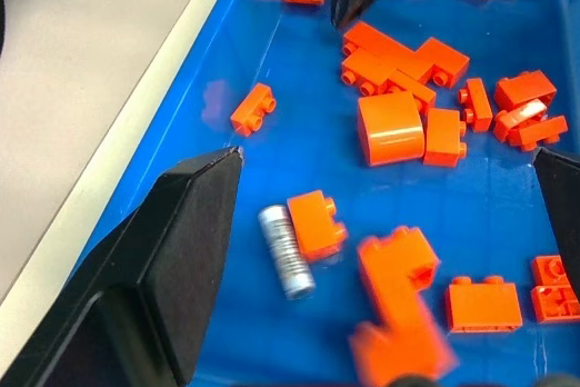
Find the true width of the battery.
Around 13 mm.
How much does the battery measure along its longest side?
Around 45 mm.
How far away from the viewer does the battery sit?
Around 200 mm.
